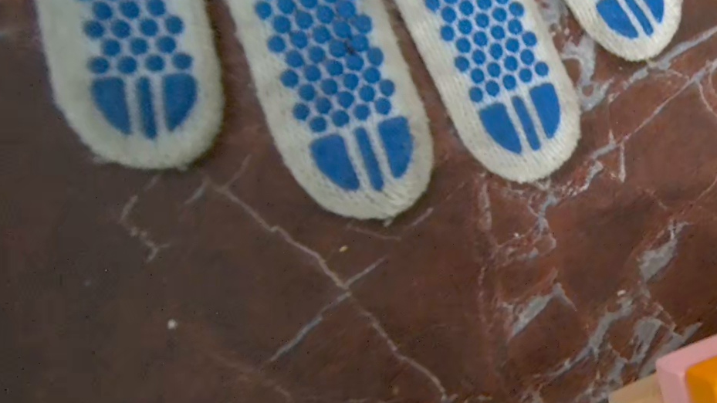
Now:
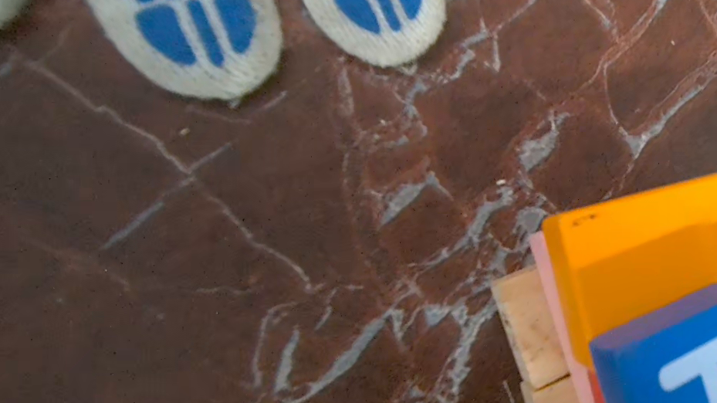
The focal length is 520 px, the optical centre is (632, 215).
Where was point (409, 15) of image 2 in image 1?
[548, 134]
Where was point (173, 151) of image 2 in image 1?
[333, 268]
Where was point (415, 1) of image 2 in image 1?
[554, 120]
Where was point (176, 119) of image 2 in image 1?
[337, 237]
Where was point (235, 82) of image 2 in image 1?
[392, 205]
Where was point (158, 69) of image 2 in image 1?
[326, 194]
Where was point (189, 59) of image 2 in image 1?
[354, 185]
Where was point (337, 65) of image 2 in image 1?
[478, 180]
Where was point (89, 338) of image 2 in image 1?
out of view
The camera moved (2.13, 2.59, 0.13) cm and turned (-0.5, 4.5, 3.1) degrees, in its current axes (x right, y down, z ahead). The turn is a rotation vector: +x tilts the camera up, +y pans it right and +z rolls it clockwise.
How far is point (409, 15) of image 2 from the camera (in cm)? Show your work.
In image 1: (548, 134)
Lens distortion: small, but non-square pixels can throw off triangulation
Depth by eye ≈ 12.2 cm
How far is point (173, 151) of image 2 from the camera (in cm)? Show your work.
In image 1: (333, 268)
Lens distortion: small
Without the rotation = (333, 268) rotated by (0.5, -4.5, -3.1) degrees = (280, 284)
Disparity in y = 284 − 151 = 133 px
Pixels from centre = 284 − 215 = 69 px
Depth = (focal length × move down − pixels from centre × move ahead) ÷ disparity = (520 × 2.59 − 69 × 0.13) ÷ 133 = (1346.8 − 8.97) ÷ 133 = 1337.83 ÷ 133 = 10.1 cm
